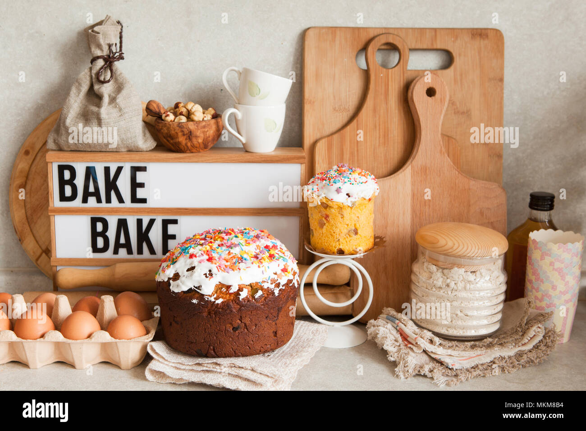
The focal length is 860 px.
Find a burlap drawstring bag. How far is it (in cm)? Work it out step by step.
Location: (102, 102)
Edges: (97, 150), (109, 15)
Size in the image = sqrt((109 - 97)^2 + (150 - 15)^2) = 136 px
True size: about 16.3 cm
Distance from the camera = focal length * true size / size in the image = 860 * 16.3 / 136 = 103.1 cm
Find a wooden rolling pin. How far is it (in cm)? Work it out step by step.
Location: (308, 293)
Edges: (25, 295), (350, 305)
Size in the image = sqrt((350 - 25)^2 + (305 - 295)^2) = 325 px
True size: about 39.8 cm
Distance from the camera = focal length * true size / size in the image = 860 * 39.8 / 325 = 105.3 cm
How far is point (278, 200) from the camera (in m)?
1.066
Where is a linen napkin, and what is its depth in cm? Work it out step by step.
Location: (464, 356)
Edges: (369, 338), (558, 338)
Size in the image = 558 - 369 = 189 px
True size: about 20.8 cm
Distance from the camera = focal length * true size / size in the image = 860 * 20.8 / 189 = 94.6 cm
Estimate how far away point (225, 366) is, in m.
0.901
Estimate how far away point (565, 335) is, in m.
1.006
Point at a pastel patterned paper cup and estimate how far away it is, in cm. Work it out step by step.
Location: (554, 275)
Edges: (551, 229), (560, 341)
Size in the image = sqrt((560 - 551)^2 + (341 - 229)^2) = 112 px
True size: about 13.1 cm
Distance from the camera = focal length * true size / size in the image = 860 * 13.1 / 112 = 100.6 cm
